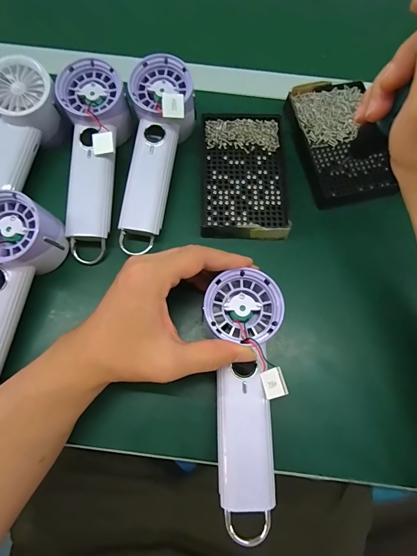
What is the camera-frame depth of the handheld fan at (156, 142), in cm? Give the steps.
Opposite edges: (162, 53), (148, 252)
Physical size across the line of sight ~ 20.1 cm
Size in the image = sqrt((162 - 148)**2 + (252 - 53)**2) = 199 px
Focal length ~ 320 px
Depth = focal length * physical size / size in the image = 320 * 20.1 / 199 = 32.3 cm
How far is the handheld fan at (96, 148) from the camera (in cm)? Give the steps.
Opposite edges: (81, 58), (97, 263)
Physical size across the line of sight ~ 20.8 cm
Size in the image = sqrt((97 - 81)**2 + (263 - 58)**2) = 206 px
Depth = focal length * physical size / size in the image = 320 * 20.8 / 206 = 32.3 cm
